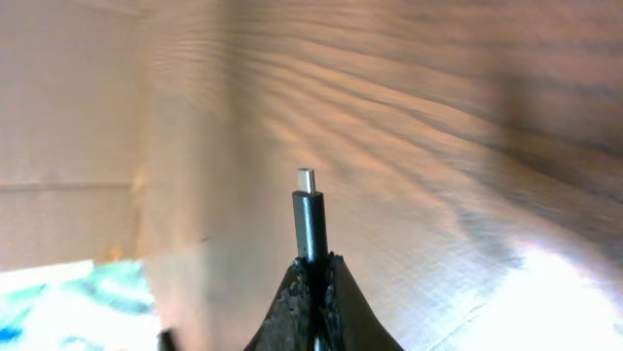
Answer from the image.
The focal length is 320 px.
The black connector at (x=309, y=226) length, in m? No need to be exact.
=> It comes to about 0.03 metres.
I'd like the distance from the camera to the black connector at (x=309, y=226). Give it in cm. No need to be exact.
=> The black connector at (x=309, y=226) sits about 9 centimetres away.
